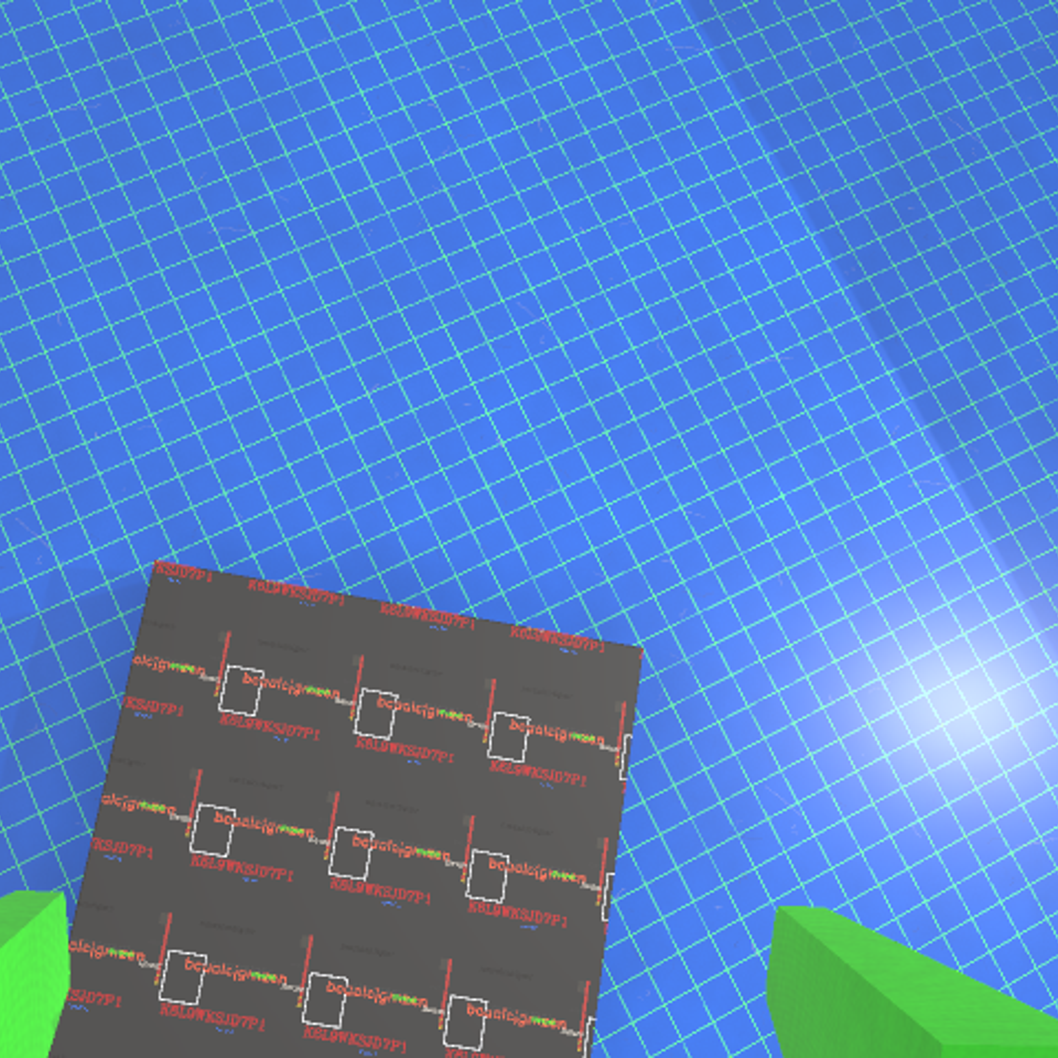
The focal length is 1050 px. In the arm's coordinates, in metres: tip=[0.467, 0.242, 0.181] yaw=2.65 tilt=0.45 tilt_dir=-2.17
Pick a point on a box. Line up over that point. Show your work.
Box: at (349, 832)
Spot straight below the gripper: (373, 810)
Offset right in the picture ≈ -0.009 m
Offset up in the picture ≈ -0.008 m
Picture right, in the arm's axes = (cos(yaw), sin(yaw)) = (cos(2.65), sin(2.65)) = (-0.882, 0.472)
Picture up, in the arm's axes = (-sin(yaw), cos(yaw)) = (-0.472, -0.882)
Move = offset right × picture right + offset up × picture up = -0.009 × (-0.882, 0.472) + (-0.008) × (-0.472, -0.882) = (0.012, 0.003) m
Goal = tip + move = (0.467, 0.242) + (0.012, 0.003) = (0.479, 0.245) m
Length of the move = √(0.012² + 0.003²) = 0.012 m
Lined up already (within 0.02 m)? 0.012 < 0.02, so yes
